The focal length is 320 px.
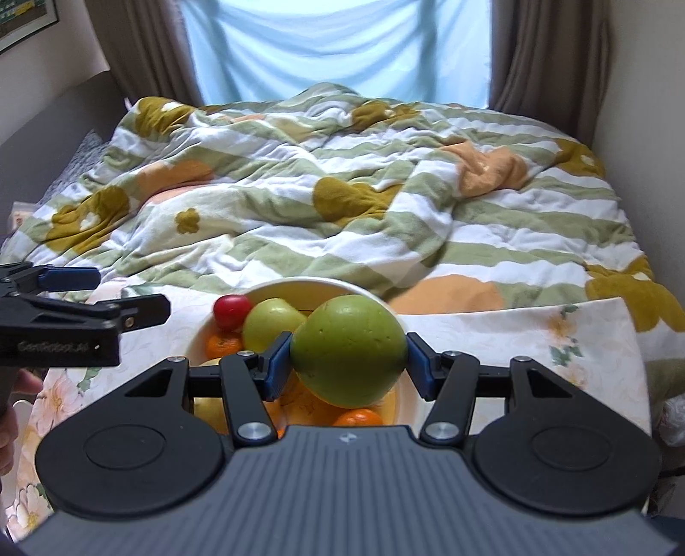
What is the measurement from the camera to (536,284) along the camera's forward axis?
1.414 feet

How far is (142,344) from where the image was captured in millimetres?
274

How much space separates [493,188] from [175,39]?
4.272ft

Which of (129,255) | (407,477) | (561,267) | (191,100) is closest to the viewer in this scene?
(407,477)

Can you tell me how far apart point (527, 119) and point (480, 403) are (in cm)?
107.0

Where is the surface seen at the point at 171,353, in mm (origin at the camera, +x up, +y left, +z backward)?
(-86, 170, -267)

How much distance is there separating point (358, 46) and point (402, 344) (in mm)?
1309

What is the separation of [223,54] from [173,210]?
0.975 m

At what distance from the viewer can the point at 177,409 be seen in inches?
2.32

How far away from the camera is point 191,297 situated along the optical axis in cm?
32.2

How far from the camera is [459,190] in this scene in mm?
631

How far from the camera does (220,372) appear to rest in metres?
0.086

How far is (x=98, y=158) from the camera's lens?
2.962 ft

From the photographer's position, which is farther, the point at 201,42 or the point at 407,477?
the point at 201,42

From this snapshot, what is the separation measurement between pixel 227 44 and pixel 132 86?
50.7 cm

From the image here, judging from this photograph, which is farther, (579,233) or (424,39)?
(424,39)

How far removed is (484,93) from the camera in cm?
111.0

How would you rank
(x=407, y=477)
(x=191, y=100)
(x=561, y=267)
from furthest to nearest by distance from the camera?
(x=191, y=100) > (x=561, y=267) > (x=407, y=477)

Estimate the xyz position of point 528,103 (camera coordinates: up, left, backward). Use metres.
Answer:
(0.600, -0.676, -0.938)

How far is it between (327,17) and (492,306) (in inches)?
47.80

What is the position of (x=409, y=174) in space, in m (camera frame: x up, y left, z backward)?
(0.204, -0.142, -0.695)

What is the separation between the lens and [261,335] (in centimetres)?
22.1
